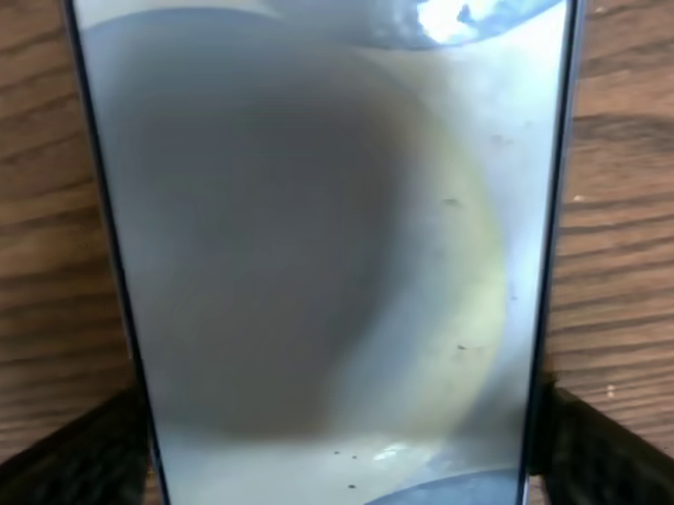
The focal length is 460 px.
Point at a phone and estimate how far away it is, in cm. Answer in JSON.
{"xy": [329, 133], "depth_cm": 7.1}
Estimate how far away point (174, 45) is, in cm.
6.6
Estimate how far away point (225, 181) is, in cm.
7.3
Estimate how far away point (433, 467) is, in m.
0.09
